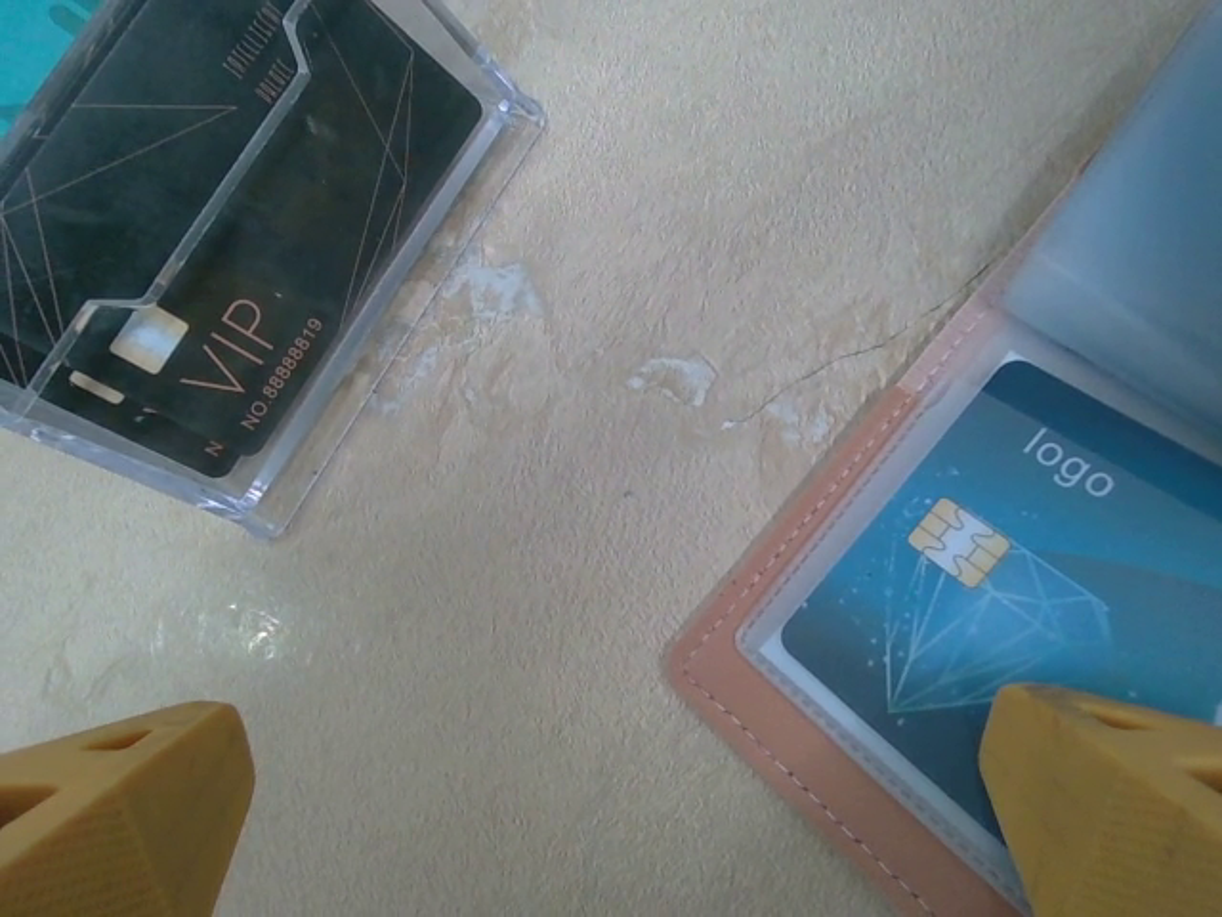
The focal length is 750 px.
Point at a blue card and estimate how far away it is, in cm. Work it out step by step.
Location: (955, 574)
Endpoints: (918, 769), (1187, 449)
Apparent size = sqrt((1187 - 918)^2 + (769 - 449)^2) = 418 px
Physical size: about 5.5 cm
Depth = focal length * physical size / apparent size = 750 * 5.5 / 418 = 9.9 cm
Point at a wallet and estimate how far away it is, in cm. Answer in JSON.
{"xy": [764, 612], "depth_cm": 11.5}
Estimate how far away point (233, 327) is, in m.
0.137
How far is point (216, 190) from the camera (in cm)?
12.8
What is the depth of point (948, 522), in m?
0.106
